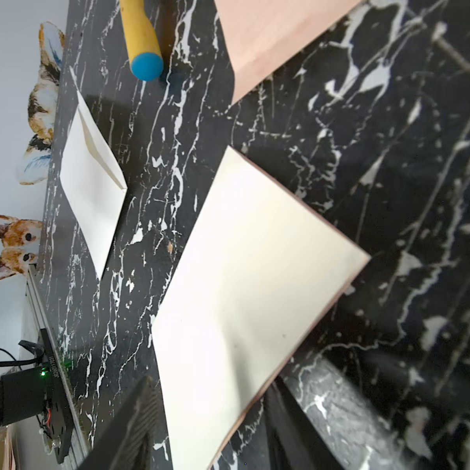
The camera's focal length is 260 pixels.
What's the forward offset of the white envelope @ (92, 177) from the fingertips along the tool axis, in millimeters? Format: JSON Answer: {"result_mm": 243}
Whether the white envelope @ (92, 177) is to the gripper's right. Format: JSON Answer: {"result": false}
